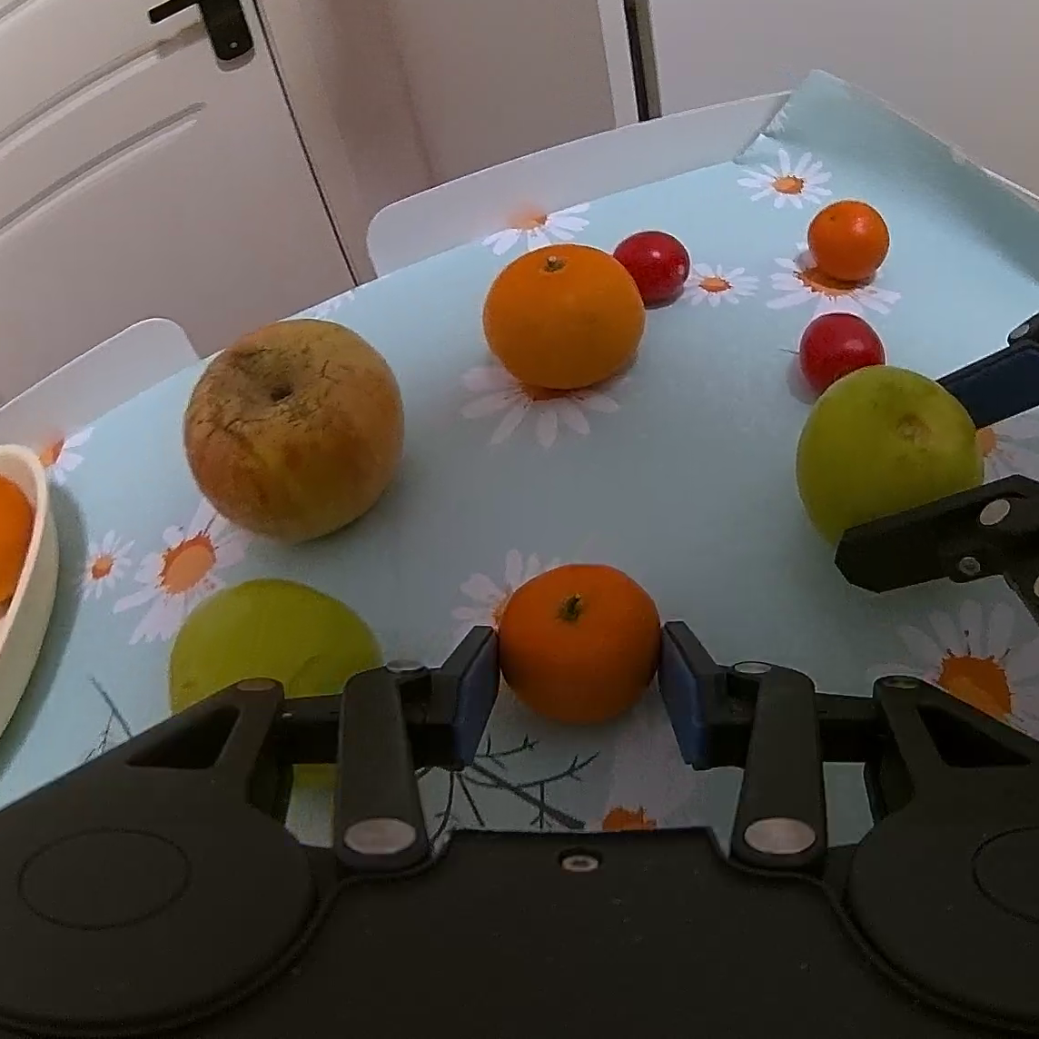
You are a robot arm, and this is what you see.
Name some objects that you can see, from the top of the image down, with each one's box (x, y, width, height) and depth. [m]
- small red tomato: [613, 231, 77, 74], 0.265 m
- small red tomato: [799, 312, 87, 81], 0.213 m
- brown apple: [184, 319, 220, 223], 0.178 m

